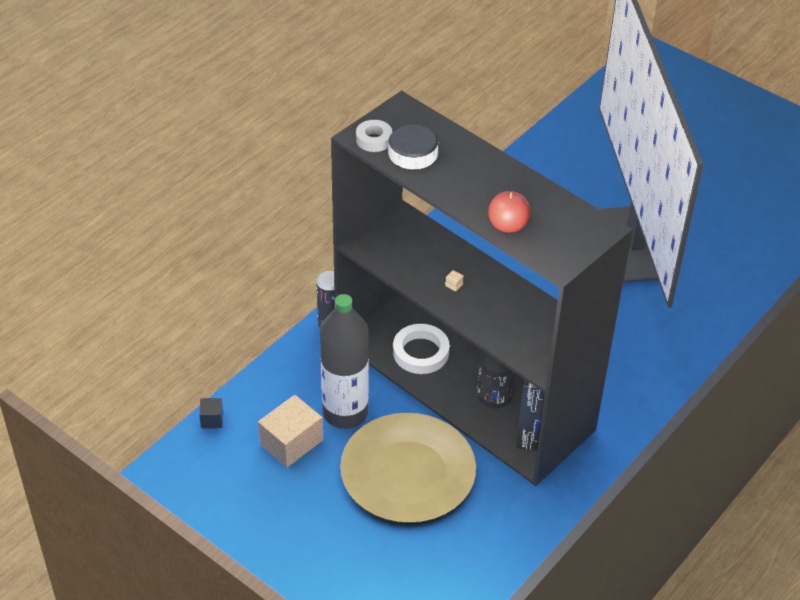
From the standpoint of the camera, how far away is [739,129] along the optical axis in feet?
11.299

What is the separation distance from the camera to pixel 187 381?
3680 mm

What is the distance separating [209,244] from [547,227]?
68.64 inches

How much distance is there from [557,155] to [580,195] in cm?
13.9

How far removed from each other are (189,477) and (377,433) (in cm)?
36.0

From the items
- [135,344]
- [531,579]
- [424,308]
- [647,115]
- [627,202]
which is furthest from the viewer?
[135,344]

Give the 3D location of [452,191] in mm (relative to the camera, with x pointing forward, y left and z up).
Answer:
(2496, -88, 183)

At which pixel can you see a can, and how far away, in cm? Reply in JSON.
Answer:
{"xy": [413, 147], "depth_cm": 251.8}

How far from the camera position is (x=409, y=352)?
2.947 m

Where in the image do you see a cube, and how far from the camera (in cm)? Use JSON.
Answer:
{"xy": [211, 413], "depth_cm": 279.1}

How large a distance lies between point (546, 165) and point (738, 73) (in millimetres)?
1455

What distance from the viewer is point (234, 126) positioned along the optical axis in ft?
14.259

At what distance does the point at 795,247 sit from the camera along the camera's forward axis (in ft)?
10.433

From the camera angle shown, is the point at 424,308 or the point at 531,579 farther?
the point at 424,308

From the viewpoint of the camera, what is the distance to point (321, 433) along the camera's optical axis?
2785mm

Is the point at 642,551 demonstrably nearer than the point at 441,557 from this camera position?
No

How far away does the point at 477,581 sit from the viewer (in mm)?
2597

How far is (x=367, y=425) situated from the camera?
280.0 cm

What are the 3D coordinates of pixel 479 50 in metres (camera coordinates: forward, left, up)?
(4.613, -0.247, 0.776)
